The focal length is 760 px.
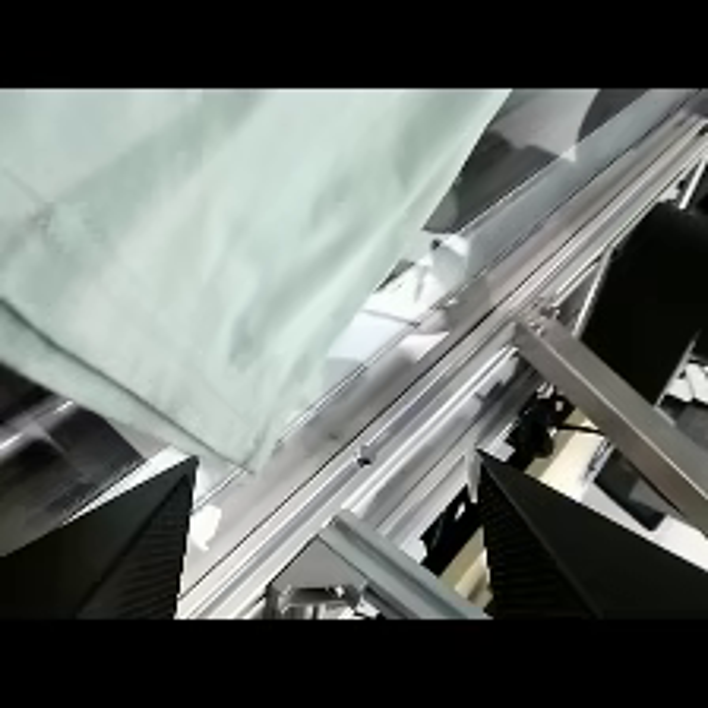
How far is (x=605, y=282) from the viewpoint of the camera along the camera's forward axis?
52.8cm

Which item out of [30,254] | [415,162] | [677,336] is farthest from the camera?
[677,336]

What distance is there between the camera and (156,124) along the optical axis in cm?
15.5

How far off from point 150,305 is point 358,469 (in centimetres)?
18.8

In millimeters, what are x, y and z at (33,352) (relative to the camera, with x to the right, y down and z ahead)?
(-64, -3, 163)

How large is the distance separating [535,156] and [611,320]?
231 millimetres

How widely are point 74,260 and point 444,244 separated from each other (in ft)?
0.59

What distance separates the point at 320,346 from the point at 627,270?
0.34 m

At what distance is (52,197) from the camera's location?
14.5 centimetres

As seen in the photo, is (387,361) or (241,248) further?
(387,361)

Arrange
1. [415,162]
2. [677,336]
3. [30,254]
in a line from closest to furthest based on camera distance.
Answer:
[30,254], [415,162], [677,336]

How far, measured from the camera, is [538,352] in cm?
41.0

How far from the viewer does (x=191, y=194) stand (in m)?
0.17

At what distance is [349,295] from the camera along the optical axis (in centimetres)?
26.1

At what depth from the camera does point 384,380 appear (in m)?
0.35

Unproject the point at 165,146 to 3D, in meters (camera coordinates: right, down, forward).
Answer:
(-0.035, -0.046, 0.160)

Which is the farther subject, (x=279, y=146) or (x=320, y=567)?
(x=320, y=567)

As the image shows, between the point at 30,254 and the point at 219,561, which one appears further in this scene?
the point at 219,561

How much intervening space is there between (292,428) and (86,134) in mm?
168

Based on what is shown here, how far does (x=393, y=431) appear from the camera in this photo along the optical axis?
370 millimetres

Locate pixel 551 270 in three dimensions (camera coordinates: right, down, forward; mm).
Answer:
(133, -58, 456)

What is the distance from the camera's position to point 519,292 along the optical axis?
0.44 meters
